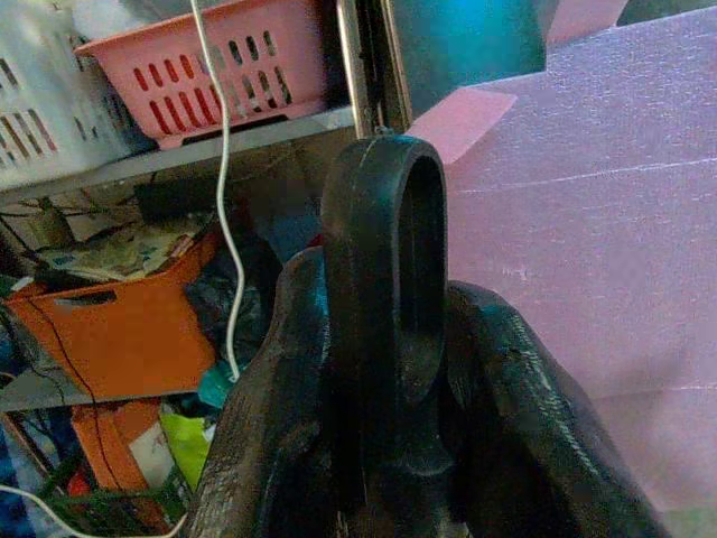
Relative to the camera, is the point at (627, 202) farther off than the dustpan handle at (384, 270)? yes
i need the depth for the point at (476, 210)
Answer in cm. approx. 28.5 centimeters
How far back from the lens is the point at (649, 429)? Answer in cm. approx. 33.7 centimeters
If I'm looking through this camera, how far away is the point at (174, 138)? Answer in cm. approx. 54.0 centimeters
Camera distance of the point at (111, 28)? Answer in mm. approx. 492 millimeters
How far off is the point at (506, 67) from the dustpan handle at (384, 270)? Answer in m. approx. 0.236 meters
